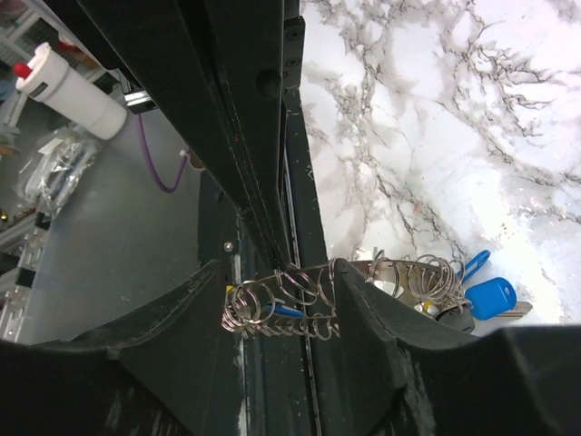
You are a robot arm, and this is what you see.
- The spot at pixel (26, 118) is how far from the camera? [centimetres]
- roughly 212.4 cm
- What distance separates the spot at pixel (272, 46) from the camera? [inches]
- roughly 3.9 in
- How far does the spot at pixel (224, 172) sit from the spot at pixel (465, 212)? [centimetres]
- roughly 23.5 cm
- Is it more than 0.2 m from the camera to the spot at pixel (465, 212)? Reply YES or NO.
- YES
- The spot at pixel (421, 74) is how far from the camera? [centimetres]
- roughly 37.3 cm
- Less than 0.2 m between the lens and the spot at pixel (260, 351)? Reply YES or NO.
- NO
